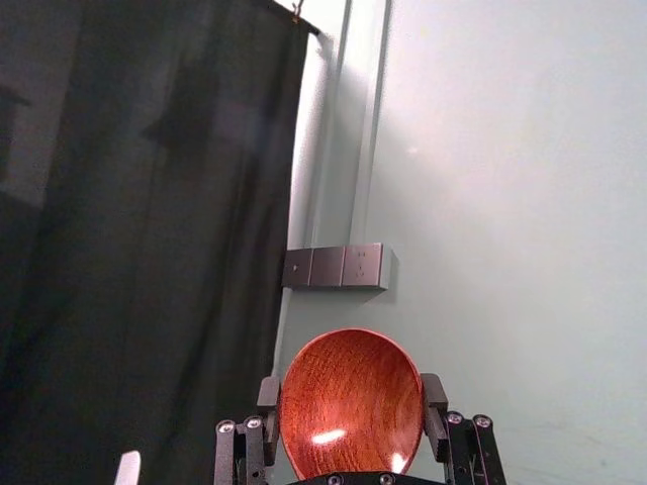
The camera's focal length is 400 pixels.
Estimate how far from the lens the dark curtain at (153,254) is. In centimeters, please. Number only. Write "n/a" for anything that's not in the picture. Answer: 80.7
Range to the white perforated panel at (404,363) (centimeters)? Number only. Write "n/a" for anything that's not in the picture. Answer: n/a
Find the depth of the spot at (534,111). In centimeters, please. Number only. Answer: 68.6
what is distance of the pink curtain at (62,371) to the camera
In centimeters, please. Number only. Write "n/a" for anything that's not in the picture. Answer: n/a
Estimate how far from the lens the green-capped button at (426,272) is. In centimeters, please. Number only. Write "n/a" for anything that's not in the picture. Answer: n/a
